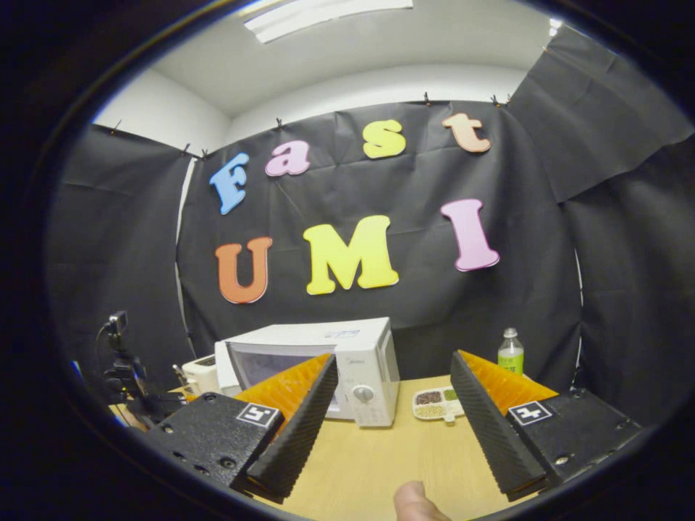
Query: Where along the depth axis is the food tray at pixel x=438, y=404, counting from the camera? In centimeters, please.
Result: About 44.1 centimeters.
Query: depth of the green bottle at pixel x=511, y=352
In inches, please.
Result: About 15.2 inches.
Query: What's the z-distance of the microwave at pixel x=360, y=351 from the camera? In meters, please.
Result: About 0.403 meters.
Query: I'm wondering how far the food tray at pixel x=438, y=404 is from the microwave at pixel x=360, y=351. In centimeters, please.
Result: About 29.3 centimeters.
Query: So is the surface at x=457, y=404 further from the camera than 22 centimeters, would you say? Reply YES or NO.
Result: YES.
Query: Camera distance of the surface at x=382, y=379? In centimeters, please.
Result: About 40.4 centimeters.
